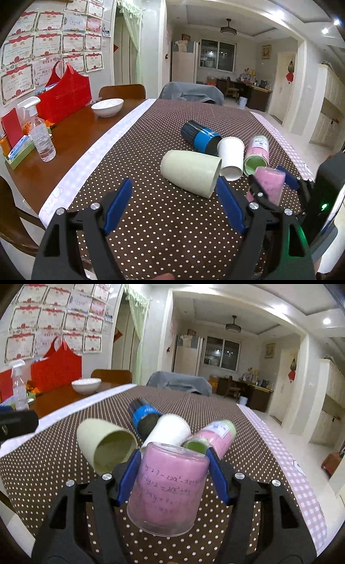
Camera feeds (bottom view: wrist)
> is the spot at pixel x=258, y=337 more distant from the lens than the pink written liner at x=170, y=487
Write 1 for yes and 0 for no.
1
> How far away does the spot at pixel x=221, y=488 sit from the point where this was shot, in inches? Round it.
Approx. 3 inches.
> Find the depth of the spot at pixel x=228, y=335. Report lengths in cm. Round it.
Approx. 406 centimeters.
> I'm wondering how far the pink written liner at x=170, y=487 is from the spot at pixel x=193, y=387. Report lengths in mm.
Approx. 951 millimeters.
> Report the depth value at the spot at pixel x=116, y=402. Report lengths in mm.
Approx. 477 millimeters.
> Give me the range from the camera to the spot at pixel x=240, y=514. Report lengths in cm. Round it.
Approx. 4 centimeters.
